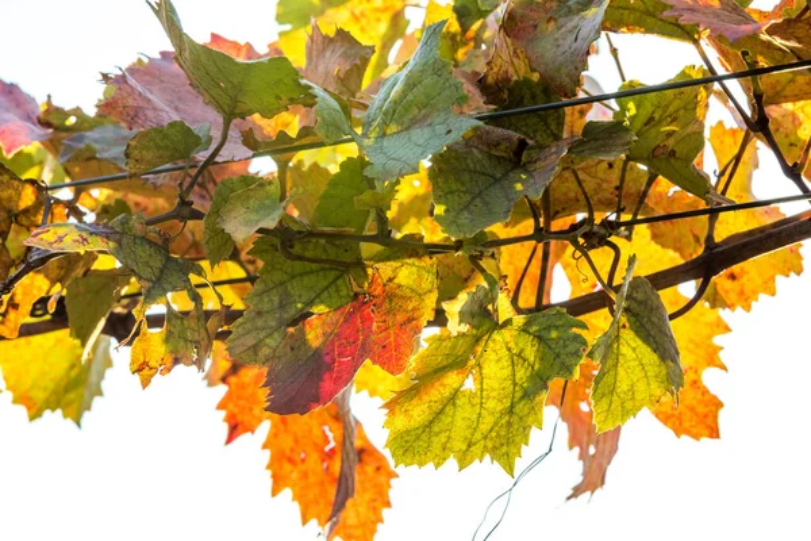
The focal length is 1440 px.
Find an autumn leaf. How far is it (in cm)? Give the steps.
Pixel: (683, 330)
Endpoints: (618, 241), (718, 433)
Apparent span = √((718 - 618)² + (433 - 241)²) = 216 px
True span ≈ 14.8 cm
Distance from the camera = focal length × true span / apparent span = 1440 × 14.8 / 216 = 98.7 cm
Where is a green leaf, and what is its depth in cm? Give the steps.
Pixel: (483, 390)
Endpoints: (391, 451), (581, 322)
Apparent span = √((581 - 391)² + (451 - 322)²) = 230 px
True span ≈ 12.5 cm
Distance from the camera = focal length × true span / apparent span = 1440 × 12.5 / 230 = 78.3 cm
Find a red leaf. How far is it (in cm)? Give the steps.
Pixel: (164, 102)
Endpoints: (104, 76), (250, 153)
Apparent span = √((250 - 104)² + (153 - 76)²) = 165 px
True span ≈ 10.6 cm
Distance from the camera = focal length × true span / apparent span = 1440 × 10.6 / 165 = 92.5 cm
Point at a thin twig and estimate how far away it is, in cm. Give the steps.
Pixel: (768, 130)
Endpoints: (741, 54), (802, 192)
Apparent span = √((802 - 741)² + (192 - 54)²) = 151 px
True span ≈ 8.6 cm
Distance from the camera = focal length × true span / apparent span = 1440 × 8.6 / 151 = 82.0 cm
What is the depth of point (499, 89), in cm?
79.5
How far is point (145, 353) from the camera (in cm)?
78.8
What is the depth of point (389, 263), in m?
0.80
